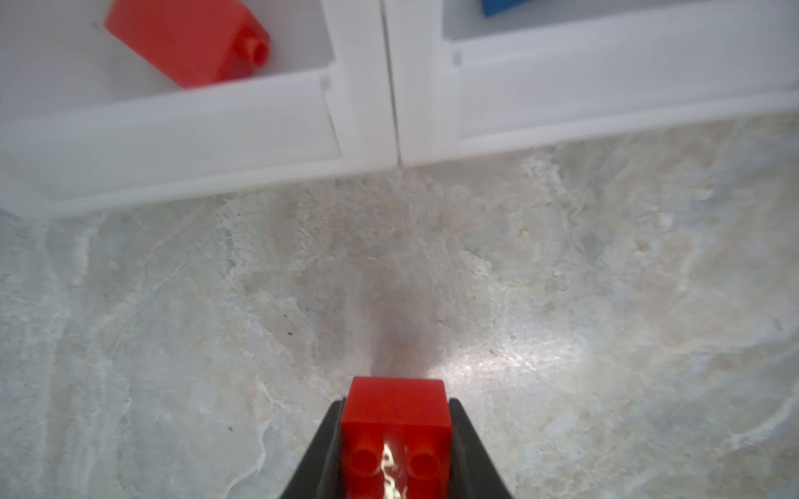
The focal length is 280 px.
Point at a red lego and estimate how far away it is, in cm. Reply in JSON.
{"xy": [203, 40], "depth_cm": 9.0}
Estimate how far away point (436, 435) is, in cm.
7.8
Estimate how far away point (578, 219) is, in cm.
11.1
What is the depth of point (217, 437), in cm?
13.6
